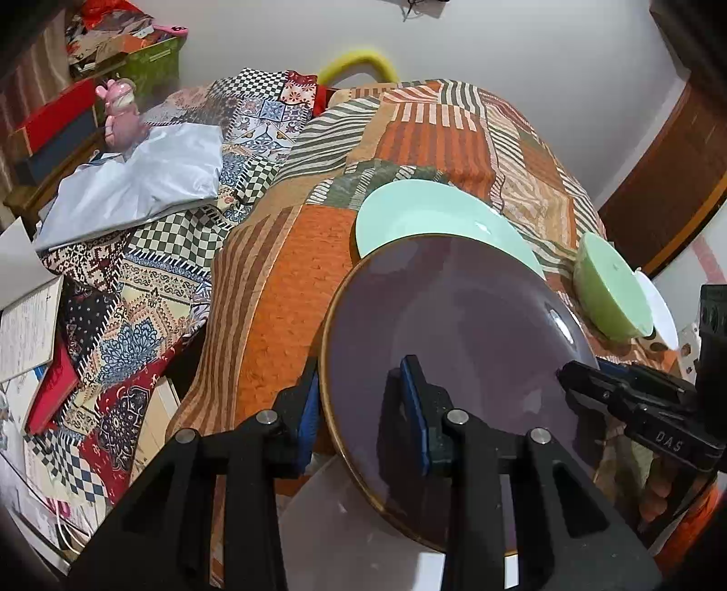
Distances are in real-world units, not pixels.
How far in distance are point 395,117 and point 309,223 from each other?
339 millimetres

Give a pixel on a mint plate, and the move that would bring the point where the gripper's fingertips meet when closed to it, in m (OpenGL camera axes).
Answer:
(422, 213), offset (0.053, 0.108, -0.114)

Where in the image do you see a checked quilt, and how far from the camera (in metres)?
(150,282), 0.311 metres

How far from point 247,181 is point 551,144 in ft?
6.199

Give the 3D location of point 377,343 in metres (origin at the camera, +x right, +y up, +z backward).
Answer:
(0.006, -0.023, -0.127)

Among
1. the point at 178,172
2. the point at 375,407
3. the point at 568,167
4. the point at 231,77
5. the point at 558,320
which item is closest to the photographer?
the point at 375,407

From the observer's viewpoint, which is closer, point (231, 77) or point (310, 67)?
point (231, 77)

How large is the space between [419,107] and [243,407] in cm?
54.5

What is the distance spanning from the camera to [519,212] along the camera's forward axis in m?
0.332

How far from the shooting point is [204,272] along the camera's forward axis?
365 millimetres

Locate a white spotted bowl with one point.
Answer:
(658,309)

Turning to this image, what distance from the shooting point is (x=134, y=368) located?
0.810 ft

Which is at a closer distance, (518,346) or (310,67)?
(518,346)

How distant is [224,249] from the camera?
251 mm

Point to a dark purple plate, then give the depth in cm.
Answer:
(454, 328), 15.0 cm

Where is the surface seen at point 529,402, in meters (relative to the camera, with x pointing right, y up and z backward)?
(0.098, -0.065, -0.136)

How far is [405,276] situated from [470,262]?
5.3cm

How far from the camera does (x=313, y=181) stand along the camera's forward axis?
27.0 centimetres

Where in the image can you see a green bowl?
(609, 291)

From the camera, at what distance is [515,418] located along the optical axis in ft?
0.421

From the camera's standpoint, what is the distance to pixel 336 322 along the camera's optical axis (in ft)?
0.406

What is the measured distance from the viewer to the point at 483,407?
0.128 metres

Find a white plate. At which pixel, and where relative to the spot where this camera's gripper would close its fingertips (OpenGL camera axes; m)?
(341, 522), offset (-0.010, -0.068, 0.037)
